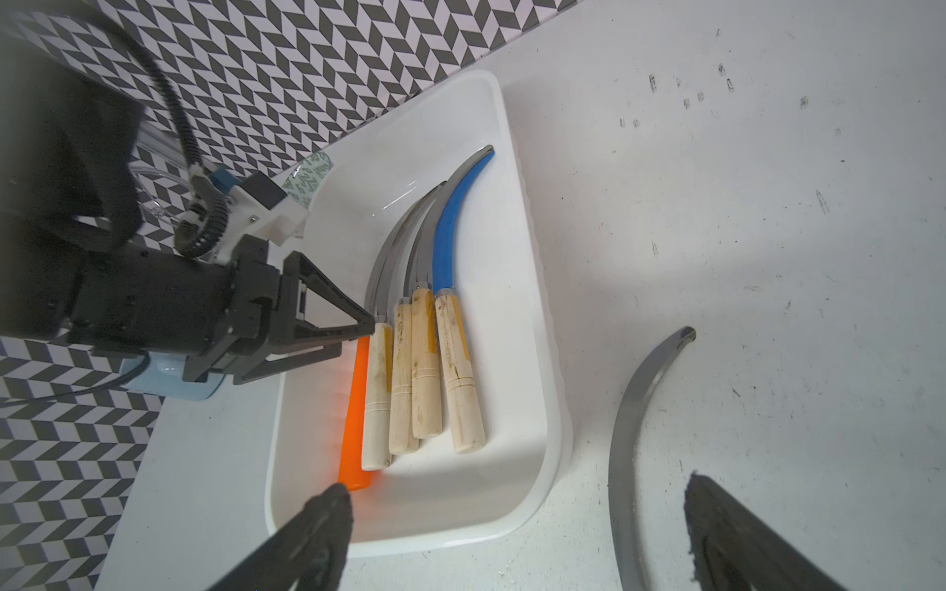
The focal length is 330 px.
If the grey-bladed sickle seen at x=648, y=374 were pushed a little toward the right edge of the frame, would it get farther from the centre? yes
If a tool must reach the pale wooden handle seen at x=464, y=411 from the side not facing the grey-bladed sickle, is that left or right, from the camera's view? left
